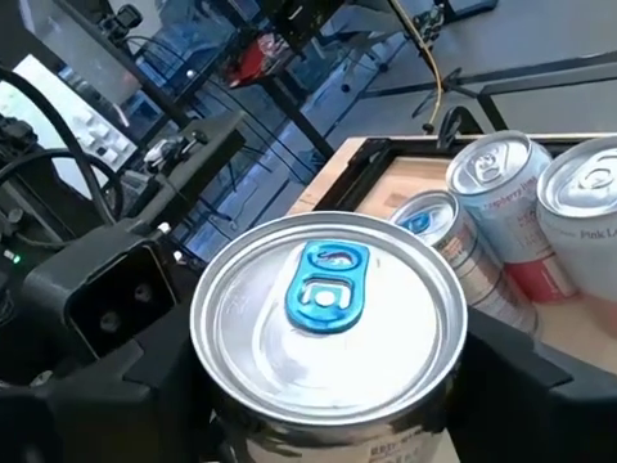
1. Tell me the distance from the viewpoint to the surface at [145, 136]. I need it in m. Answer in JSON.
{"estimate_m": 2.834}
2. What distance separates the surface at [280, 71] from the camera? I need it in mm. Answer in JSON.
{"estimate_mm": 2245}
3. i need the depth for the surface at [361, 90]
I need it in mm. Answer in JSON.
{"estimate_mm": 3307}
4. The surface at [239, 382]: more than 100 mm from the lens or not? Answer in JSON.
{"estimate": false}
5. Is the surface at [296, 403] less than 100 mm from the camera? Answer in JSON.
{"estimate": true}
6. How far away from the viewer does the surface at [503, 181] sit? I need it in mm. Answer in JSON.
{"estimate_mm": 251}
